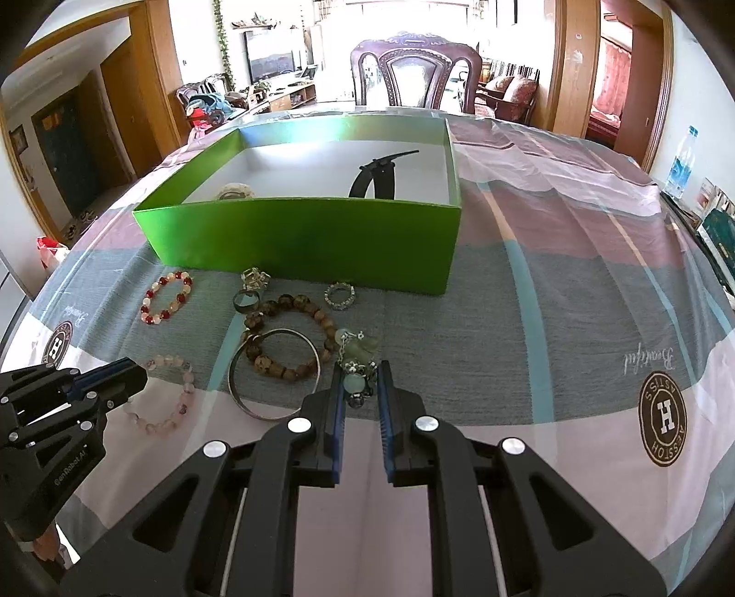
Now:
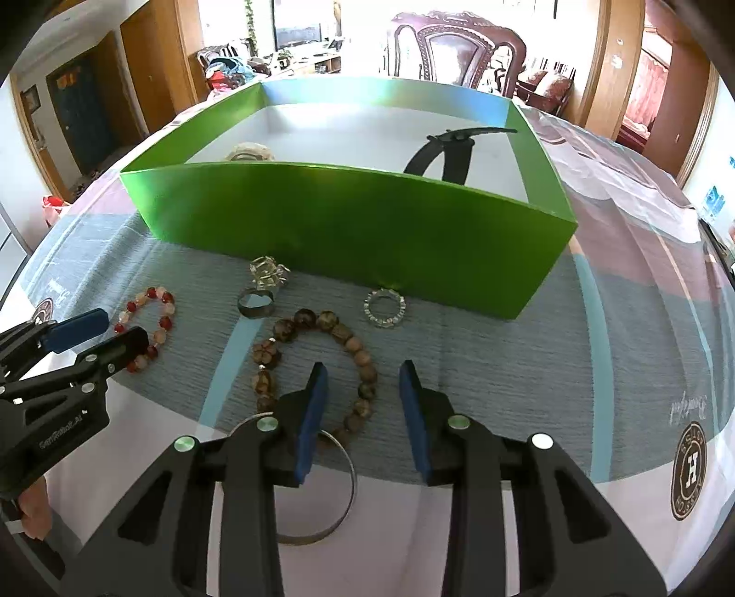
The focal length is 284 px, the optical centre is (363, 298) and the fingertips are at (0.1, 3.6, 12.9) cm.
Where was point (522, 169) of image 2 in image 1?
[448, 178]
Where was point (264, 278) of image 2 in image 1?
[251, 282]
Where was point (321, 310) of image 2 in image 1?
[296, 294]
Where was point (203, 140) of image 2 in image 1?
[195, 182]
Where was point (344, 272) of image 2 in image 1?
[310, 273]
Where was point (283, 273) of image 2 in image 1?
[265, 278]
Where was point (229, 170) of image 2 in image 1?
[222, 207]
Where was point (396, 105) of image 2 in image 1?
[350, 139]
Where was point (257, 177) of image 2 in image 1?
[243, 213]
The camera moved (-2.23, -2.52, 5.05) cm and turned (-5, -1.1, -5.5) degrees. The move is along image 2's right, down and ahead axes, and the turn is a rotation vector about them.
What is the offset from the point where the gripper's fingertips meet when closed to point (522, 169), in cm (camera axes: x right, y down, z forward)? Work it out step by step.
Match in image 1: (448, 178)
Lens distortion: too large to triangulate
Depth ≈ 16.2 cm
Right of the camera ≈ 11.2 cm
Down from the camera ≈ -9.1 cm
From the fingertips = (right, down, depth) − fingertips = (11.2, -9.1, 16.2) − (0.1, 3.6, 12.9) = (11.1, -12.7, 3.3) cm
Is that point where the fingertips would close? no
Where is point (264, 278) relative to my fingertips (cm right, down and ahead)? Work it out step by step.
Match in image 1: (251, 282)
Lens distortion: small
Without the rotation = (251, 282) rotated by (5, 1.1, 5.5) degrees = (259, 247)
Disparity in y = 247 − 278 = -31 px
Pixels from centre = 247 − 298 = -51 px
Depth = (focal length × move down − pixels from centre × move ahead) ÷ disparity = (284 × (-2.52) − (-51) × 5.05) ÷ (-31) = (-715.68 − (-257.55)) ÷ (-31) = -458.13 ÷ (-31) = 14.8 cm
Right of the camera ≈ -5.4 cm
Down from the camera ≈ -1.1 cm
From the fingertips = (right, down, depth) − fingertips = (-5.4, -1.1, 14.8) − (0.1, 3.6, 12.9) = (-5.5, -4.7, 1.9) cm
Is that point where the fingertips would close? no
